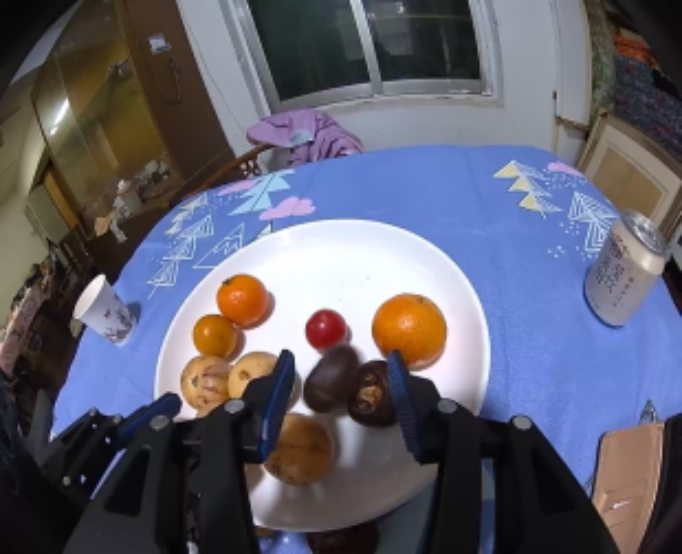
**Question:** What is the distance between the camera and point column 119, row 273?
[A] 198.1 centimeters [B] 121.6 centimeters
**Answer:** B

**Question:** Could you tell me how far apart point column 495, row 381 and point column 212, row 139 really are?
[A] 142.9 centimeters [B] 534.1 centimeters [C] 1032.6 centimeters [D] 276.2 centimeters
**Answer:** A

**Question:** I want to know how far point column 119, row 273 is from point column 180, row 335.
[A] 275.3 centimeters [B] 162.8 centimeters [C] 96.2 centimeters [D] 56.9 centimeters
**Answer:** B

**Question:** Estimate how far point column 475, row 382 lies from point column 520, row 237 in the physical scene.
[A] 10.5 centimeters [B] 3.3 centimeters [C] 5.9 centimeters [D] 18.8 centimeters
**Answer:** D

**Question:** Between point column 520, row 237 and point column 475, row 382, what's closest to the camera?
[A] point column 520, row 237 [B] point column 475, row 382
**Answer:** B

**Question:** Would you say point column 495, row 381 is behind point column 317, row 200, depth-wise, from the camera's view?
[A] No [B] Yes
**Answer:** A

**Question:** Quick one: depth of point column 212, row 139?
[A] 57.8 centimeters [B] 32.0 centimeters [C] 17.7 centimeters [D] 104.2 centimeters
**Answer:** D

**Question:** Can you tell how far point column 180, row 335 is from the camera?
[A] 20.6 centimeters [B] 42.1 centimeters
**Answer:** A

